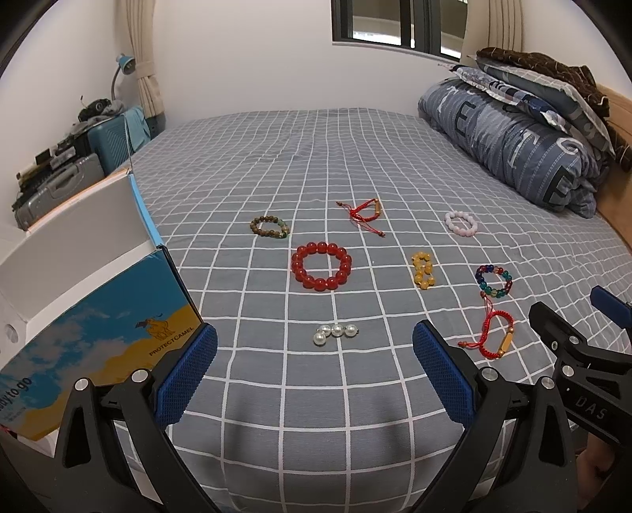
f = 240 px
distance from camera to the spot at (357, 78) (centimetres):
95.4
true distance the spot at (155, 216) to the spot at (337, 114) (centimetres):
95.3
true distance the spot at (357, 78) to the spot at (138, 153) (centimetres):
111.7
the spot at (280, 390) / the spot at (288, 124) distance (centimetres):
103.4
the spot at (459, 86) camera depth (centimetres):
72.0
nearer the camera, the spot at (288, 124) or the spot at (280, 390):
spot at (280, 390)
the spot at (138, 153) distance from lens (centimetres):
82.4
camera range to the spot at (337, 114) (centimetres):
100.8
